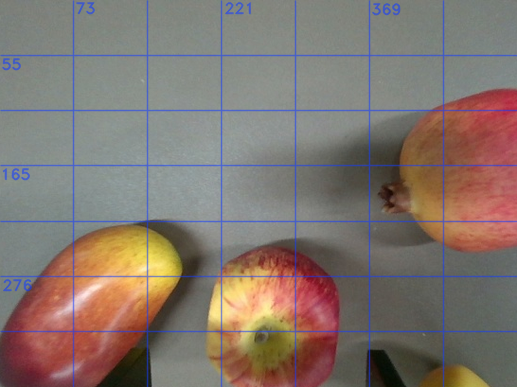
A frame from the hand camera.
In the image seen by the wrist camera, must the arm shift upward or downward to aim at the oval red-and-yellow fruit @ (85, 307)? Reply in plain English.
Shift up, then it points at the oval red-and-yellow fruit @ (85, 307).
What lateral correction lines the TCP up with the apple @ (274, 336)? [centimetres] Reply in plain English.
From here, 0.7 cm right.
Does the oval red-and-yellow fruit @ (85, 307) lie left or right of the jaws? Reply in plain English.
I'm going with left.
